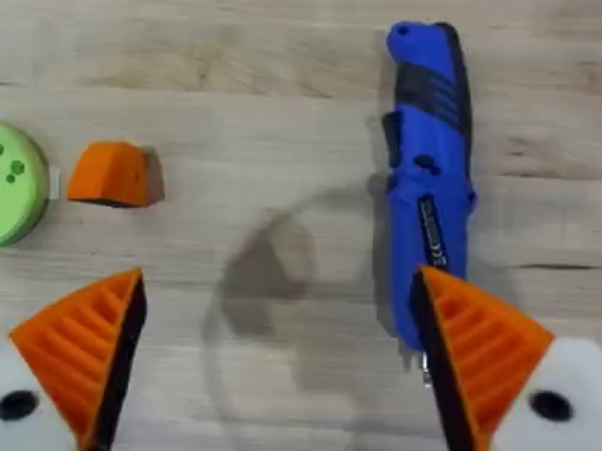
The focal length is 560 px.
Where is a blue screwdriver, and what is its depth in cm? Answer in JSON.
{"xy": [427, 126], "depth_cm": 33.9}
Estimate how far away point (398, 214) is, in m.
0.344
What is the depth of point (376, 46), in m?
0.376
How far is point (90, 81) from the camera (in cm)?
38.9
